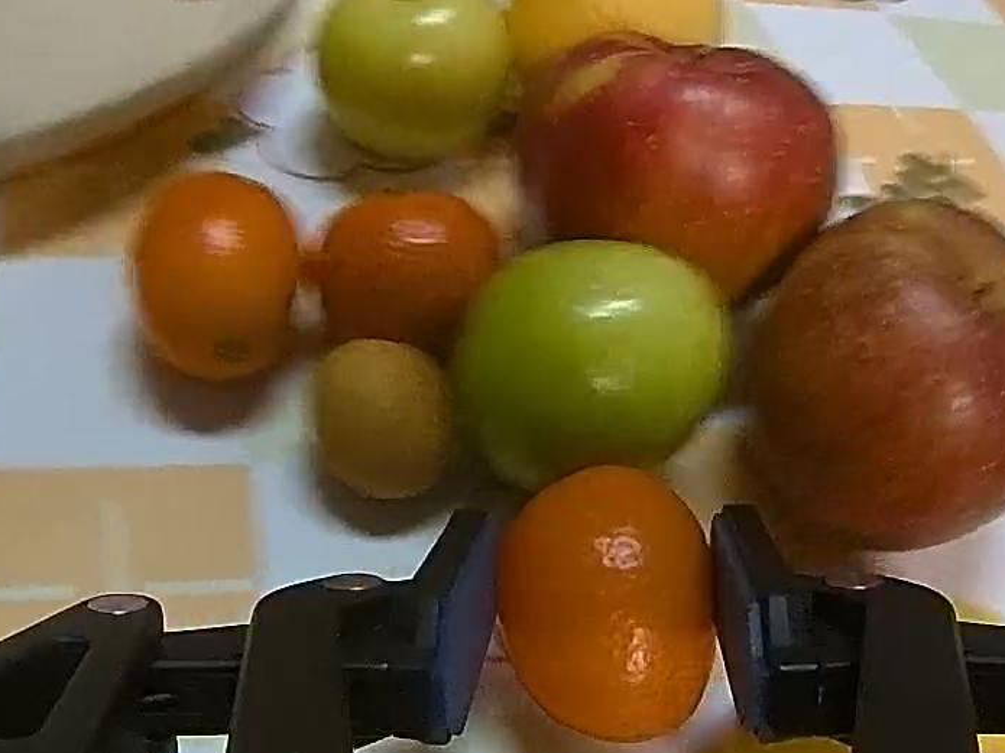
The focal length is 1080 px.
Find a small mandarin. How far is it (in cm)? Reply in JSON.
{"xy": [608, 625], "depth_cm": 12.9}
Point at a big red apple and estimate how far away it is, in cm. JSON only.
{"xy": [908, 372], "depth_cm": 17.0}
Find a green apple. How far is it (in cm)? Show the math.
Position in the image: (593, 382)
Edge pixels: (452, 382), (731, 338)
Size in pixels = sqrt((731 - 452)^2 + (382 - 338)^2) = 282 px
True size: about 4.8 cm
Depth = focal length * true size / size in pixels = 1080 * 4.8 / 282 = 18.4 cm
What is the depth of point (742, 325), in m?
0.214
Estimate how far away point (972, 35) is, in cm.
36.6
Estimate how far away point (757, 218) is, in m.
0.199
